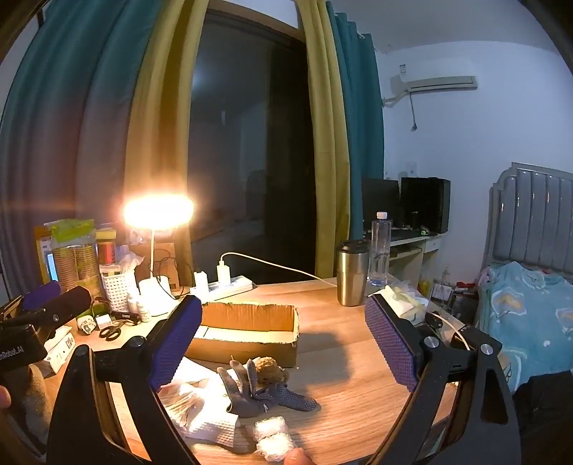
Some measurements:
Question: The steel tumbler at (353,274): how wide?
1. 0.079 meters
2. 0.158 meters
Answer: 1. 0.079 meters

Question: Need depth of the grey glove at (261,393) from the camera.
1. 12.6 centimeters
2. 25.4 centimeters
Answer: 2. 25.4 centimeters

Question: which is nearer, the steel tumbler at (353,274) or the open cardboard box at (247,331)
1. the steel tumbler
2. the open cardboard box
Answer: 2. the open cardboard box

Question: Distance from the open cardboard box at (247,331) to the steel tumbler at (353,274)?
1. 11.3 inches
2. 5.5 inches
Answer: 1. 11.3 inches

